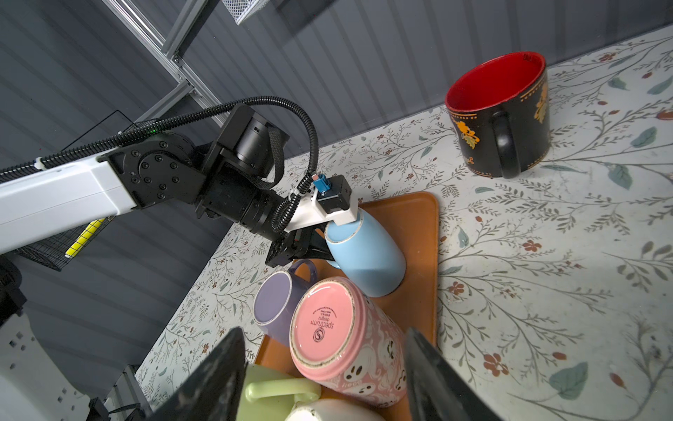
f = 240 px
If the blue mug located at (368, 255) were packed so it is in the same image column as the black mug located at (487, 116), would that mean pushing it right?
Yes.
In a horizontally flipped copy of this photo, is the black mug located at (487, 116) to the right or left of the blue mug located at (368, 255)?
Left.
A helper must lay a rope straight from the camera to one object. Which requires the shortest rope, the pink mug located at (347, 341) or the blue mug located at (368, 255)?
The pink mug.
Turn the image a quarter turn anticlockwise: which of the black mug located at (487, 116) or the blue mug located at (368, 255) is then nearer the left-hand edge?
The black mug.
